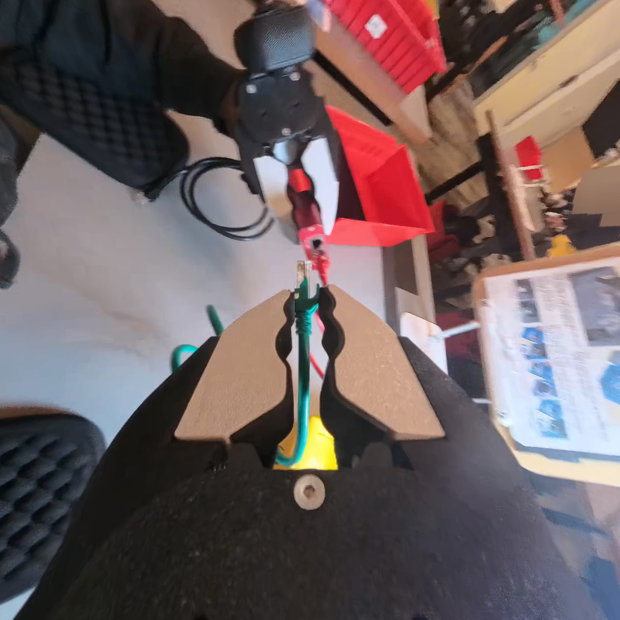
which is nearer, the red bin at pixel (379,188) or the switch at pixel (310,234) the switch
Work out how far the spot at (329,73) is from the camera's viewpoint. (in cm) 67.2 centimeters
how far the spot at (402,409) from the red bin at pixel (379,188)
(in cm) 65.6 centimeters
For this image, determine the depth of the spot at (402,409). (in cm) 6.9 centimeters
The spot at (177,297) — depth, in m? 0.319 meters
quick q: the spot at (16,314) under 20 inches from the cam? yep
